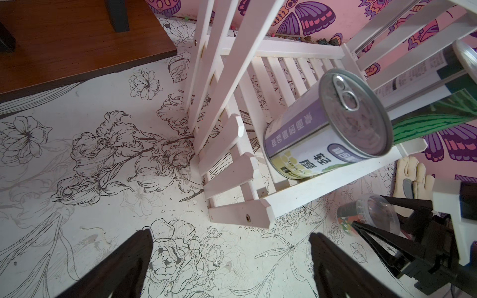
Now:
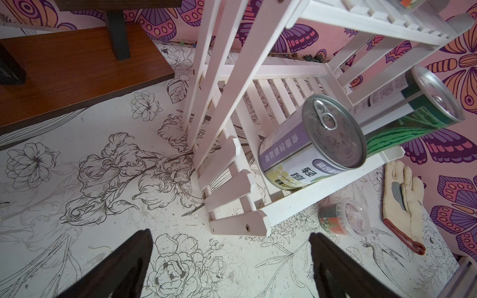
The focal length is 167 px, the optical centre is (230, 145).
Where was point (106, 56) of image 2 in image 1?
[103, 27]
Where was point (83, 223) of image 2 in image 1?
[76, 203]
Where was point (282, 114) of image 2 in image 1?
[292, 97]
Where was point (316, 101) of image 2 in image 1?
[335, 77]
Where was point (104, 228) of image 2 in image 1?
[97, 209]
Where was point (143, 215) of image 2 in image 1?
[138, 198]
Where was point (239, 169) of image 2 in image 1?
[241, 152]
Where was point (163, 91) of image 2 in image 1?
[164, 69]
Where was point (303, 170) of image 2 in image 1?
[315, 157]
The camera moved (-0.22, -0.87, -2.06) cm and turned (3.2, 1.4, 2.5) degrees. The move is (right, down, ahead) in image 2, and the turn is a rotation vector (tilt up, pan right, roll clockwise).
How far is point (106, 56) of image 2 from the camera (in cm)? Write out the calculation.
Same point in image 1: (103, 27)
Lens distortion: small, but non-square pixels can throw off triangulation
Depth by eye: about 32.4 cm
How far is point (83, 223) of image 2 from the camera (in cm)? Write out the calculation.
Same point in image 1: (76, 203)
Lens distortion: small, but non-square pixels can throw off triangulation
Depth by eye: about 23.1 cm
